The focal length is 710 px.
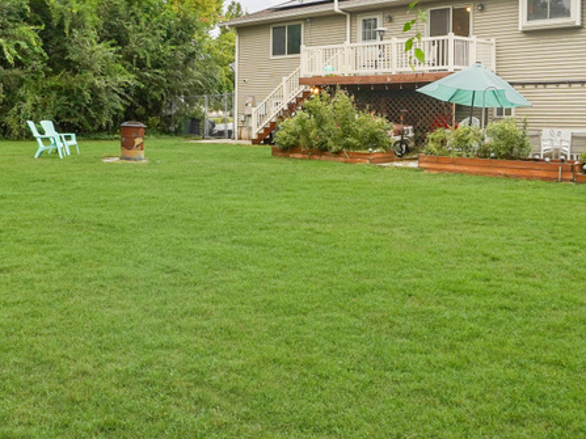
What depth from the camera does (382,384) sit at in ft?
12.1

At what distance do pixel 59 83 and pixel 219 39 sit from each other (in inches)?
933

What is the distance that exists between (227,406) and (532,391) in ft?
4.78

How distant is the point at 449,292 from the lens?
209 inches

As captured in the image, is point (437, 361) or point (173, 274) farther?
point (173, 274)

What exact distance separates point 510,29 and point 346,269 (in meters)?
13.8

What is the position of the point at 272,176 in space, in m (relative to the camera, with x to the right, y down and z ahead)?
(-0.38, -0.74, 11.90)

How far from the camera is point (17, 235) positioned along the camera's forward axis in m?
6.67

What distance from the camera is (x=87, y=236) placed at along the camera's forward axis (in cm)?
674

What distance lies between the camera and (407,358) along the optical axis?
13.2 ft

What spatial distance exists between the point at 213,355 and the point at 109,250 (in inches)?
102

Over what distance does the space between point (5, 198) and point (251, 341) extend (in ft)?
19.3

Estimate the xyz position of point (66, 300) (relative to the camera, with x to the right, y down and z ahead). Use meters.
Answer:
(-1.54, 0.55, 4.77)

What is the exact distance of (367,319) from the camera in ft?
15.2

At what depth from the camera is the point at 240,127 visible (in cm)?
2340

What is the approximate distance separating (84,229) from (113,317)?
9.20 feet

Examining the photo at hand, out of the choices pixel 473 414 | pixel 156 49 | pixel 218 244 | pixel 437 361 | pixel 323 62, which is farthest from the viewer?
pixel 156 49

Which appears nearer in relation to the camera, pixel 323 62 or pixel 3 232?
pixel 3 232

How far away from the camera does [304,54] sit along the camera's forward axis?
19629 mm

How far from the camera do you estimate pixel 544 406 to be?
138 inches

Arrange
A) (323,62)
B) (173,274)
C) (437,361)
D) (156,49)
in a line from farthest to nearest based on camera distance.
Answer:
1. (156,49)
2. (323,62)
3. (173,274)
4. (437,361)

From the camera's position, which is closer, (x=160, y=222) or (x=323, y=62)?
(x=160, y=222)

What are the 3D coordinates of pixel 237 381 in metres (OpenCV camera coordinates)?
(-0.29, 0.79, 3.62)
